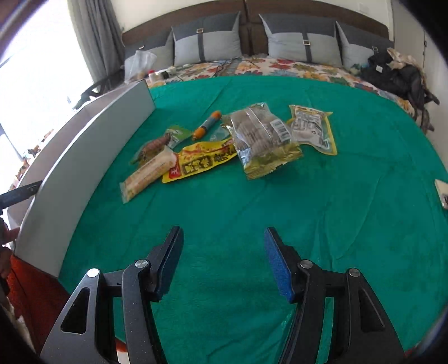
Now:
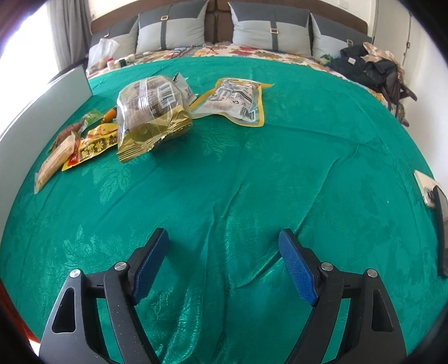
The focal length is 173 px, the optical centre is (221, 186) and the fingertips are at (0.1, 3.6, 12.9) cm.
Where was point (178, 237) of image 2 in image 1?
[294, 239]
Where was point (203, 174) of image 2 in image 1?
[304, 189]
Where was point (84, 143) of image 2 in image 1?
[186, 158]
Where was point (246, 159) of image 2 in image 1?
[328, 179]
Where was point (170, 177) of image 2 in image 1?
[281, 192]
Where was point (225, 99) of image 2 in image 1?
[306, 129]
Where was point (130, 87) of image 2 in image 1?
[238, 117]
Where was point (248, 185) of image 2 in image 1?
[332, 197]
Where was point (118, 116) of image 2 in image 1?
[236, 141]
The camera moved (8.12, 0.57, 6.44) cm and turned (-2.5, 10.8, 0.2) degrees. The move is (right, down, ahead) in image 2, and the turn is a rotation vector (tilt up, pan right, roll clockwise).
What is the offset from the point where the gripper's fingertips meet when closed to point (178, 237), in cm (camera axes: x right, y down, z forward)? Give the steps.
Same point in image 1: (294, 239)
Lens distortion: too large to triangulate
Estimated depth ≈ 11.9 cm
Right of the camera ≈ -3.1 cm
Down from the camera ≈ 3.7 cm
Offset = (right, down, depth) - fingertips = (-3.1, 3.7, 11.9) - (0.1, 3.6, 12.9) = (-3.2, 0.1, -1.0) cm
Between the fingers? maybe
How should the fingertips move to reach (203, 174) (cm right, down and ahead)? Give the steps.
Same point in image 1: (304, 189)
Lens distortion: too large to triangulate
Estimated depth ≈ 15.2 cm
Right of the camera = (x - centre x) × depth / focal length = (203 - 221) × 15.2 / 173 = -1.6 cm
Down from the camera = (y - centre y) × depth / focal length = (174 - 186) × 15.2 / 173 = -1.1 cm
Offset = (right, down, depth) - fingertips = (-1.6, -1.1, 15.2) - (0.1, 3.6, 12.9) = (-1.7, -4.7, 2.3) cm
Between the fingers? no
